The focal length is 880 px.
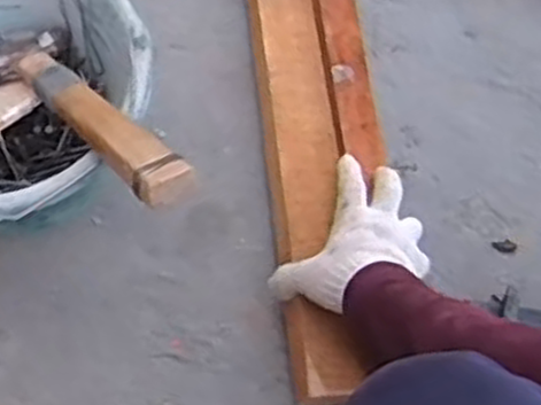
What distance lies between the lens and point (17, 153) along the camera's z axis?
808 millimetres

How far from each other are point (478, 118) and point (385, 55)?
0.12 m

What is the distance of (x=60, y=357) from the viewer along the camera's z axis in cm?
79.9

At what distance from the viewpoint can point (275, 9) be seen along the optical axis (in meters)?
0.92

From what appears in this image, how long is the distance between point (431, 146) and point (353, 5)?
170 millimetres

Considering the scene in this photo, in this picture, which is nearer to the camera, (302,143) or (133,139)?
(133,139)

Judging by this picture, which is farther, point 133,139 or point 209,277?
point 209,277

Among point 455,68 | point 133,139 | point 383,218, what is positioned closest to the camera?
point 133,139

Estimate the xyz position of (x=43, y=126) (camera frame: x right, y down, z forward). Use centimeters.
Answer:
(-21.2, -7.0, 80.4)

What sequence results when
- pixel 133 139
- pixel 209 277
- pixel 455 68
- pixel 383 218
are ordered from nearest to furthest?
pixel 133 139 < pixel 383 218 < pixel 209 277 < pixel 455 68

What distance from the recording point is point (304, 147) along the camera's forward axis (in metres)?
0.85

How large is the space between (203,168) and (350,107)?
0.16 m

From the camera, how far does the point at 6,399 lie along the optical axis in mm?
777

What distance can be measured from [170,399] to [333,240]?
0.21 metres

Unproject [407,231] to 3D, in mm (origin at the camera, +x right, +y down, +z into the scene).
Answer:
(119, 25, 778)

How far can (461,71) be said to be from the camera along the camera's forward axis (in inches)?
37.89

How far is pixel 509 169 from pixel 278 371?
325mm

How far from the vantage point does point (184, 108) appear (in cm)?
92.5

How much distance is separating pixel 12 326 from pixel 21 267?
0.188ft

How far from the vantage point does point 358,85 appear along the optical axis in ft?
2.87

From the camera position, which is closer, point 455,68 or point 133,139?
point 133,139

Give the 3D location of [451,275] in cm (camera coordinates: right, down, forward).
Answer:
(17.2, 7.0, 84.8)

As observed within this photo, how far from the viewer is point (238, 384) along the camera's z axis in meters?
0.80
